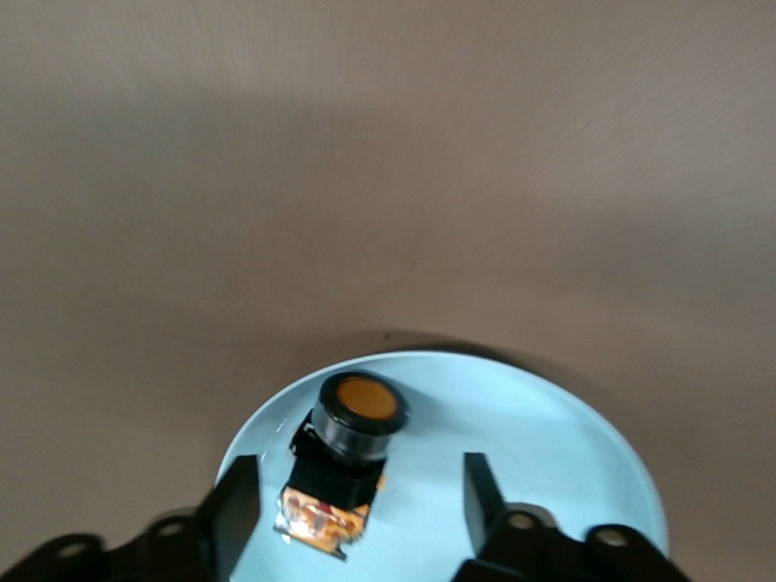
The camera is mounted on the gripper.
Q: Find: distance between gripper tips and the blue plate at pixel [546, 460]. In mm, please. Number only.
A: 79
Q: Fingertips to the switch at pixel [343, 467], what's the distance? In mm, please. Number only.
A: 13
